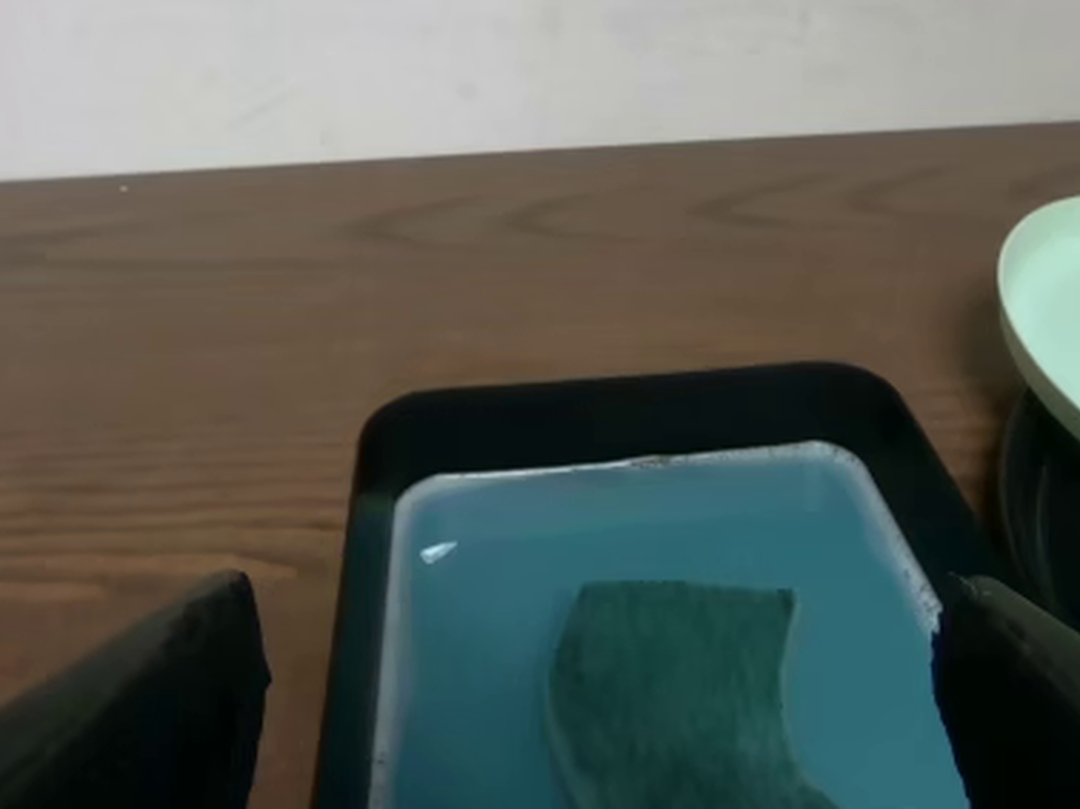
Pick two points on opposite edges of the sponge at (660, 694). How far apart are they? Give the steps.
Actual span ≈ 6.1 cm
Opposite edges: (550, 694), (781, 694)
Span in pixels = 781 − 550 = 231 px
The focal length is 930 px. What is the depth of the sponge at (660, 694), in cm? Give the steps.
Distance from the camera = focal length × actual span / span in pixels = 930 × 6.1 / 231 = 24.6 cm
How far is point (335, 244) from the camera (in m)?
0.508
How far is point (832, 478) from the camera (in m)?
0.342
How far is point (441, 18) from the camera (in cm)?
56.8
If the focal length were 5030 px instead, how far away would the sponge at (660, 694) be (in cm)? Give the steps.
Distance from the camera = focal length × actual span / span in pixels = 5030 × 6.1 / 231 = 132.8 cm
